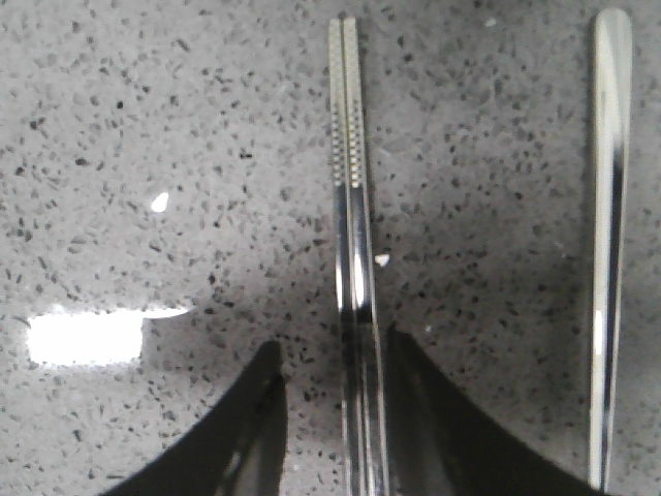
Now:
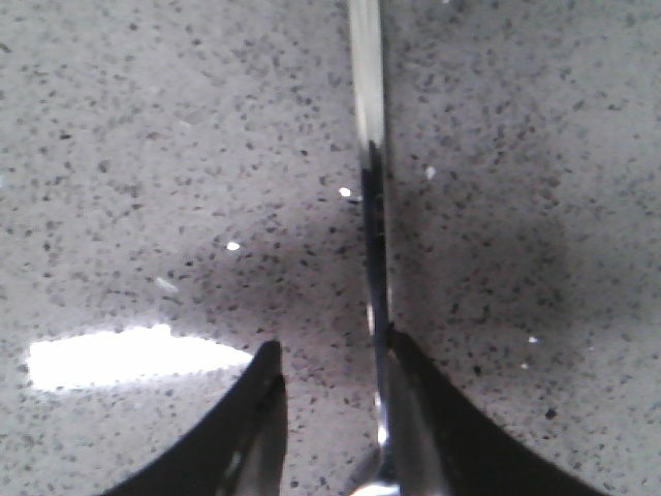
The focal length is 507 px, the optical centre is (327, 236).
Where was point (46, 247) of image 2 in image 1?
[213, 280]
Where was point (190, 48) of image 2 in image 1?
[405, 64]
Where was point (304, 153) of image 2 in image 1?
[521, 197]
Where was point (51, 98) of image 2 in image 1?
[237, 110]
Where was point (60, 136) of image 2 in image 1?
[243, 155]
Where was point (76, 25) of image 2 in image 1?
[276, 26]
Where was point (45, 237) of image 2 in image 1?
[213, 268]
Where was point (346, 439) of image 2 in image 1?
out of view
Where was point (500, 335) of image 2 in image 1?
out of view
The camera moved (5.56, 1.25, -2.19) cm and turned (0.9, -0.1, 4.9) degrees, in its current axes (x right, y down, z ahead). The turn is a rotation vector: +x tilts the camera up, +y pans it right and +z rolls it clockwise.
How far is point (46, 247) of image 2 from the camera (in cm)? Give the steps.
Same point in image 1: (213, 280)
Lens distortion: small
Without the rotation = (213, 280) rotated by (-0.9, 0.1, -4.9) degrees = (218, 298)
Disparity in x = 218 - 46 = 172 px
Pixels from centre = 218 - 327 = -109 px
Depth = (focal length × move right - pixels from centre × move ahead) / disparity = (507 × 5.56 - (-109) × (-2.19)) / 172 = (2818.92 - 238.71) / 172 = 2580.21 / 172 = 15.0 cm
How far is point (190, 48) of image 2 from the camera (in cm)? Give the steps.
Same point in image 1: (405, 64)
Lens distortion: small
Without the rotation = (405, 64) rotated by (-0.9, 0.1, -4.9) degrees = (391, 67)
Disparity in x = 391 - 190 = 201 px
Pixels from centre = 391 - 327 = 64 px
Depth = (focal length × move right - pixels from centre × move ahead) / disparity = (507 × 5.56 - 64 × (-2.19)) / 201 = (2818.92 - (-140.16)) / 201 = 2959.08 / 201 = 14.7 cm
